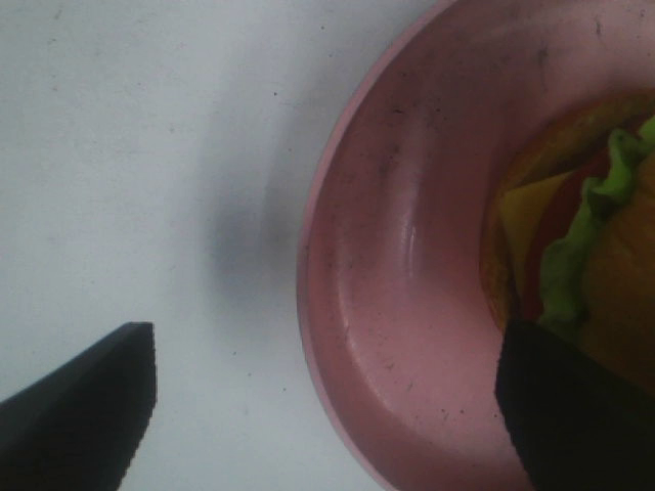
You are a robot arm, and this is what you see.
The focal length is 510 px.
<question>Direction check: does moving the round pink plate seen at 390,286 to the burger seen at 600,236 mean going left or right in the image?</question>
<answer>right</answer>
<question>i need to know: does the burger seen at 600,236 go farther from the camera or closer to the camera when it's moved to the round pink plate seen at 390,286?</question>
<answer>farther</answer>
<question>Avoiding the burger seen at 600,236: gripper up or down in frame?</question>
<answer>down</answer>
